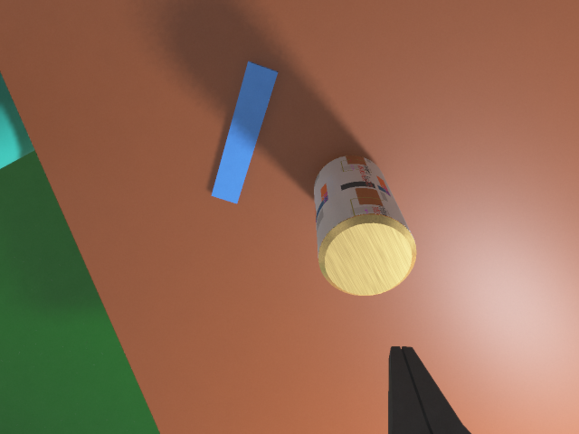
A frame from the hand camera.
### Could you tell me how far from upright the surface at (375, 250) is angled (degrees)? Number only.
90

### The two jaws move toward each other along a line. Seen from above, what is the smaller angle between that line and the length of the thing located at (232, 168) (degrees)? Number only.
71

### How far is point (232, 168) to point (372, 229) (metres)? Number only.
0.159

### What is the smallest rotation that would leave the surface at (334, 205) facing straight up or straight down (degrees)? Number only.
90

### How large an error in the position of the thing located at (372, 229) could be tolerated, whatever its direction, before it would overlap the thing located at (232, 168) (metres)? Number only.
0.062

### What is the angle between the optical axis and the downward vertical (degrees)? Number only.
28

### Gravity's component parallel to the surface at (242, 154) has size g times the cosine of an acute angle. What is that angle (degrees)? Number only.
90

